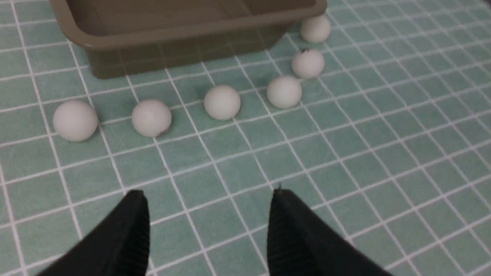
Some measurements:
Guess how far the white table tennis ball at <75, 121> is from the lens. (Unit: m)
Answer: 0.378m
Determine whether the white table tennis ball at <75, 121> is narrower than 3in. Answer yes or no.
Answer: yes
